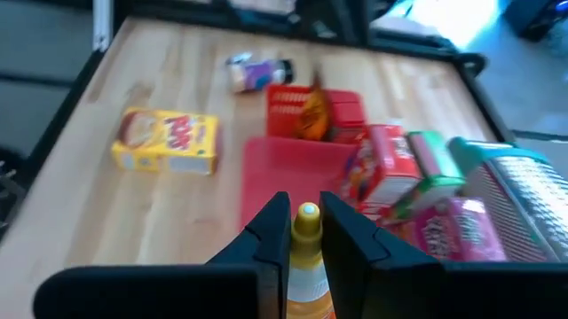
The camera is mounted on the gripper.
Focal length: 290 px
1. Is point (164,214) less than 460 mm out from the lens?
yes
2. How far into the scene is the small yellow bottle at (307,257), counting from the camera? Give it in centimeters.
9.7 cm.
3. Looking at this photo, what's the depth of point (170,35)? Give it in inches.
I'd say 22.0 in.
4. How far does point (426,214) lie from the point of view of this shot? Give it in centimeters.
I'd say 31.3 cm.
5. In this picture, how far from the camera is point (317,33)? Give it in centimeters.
It's roughly 61.9 cm from the lens.
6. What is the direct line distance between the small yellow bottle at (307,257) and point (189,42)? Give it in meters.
They're about 0.561 m apart.
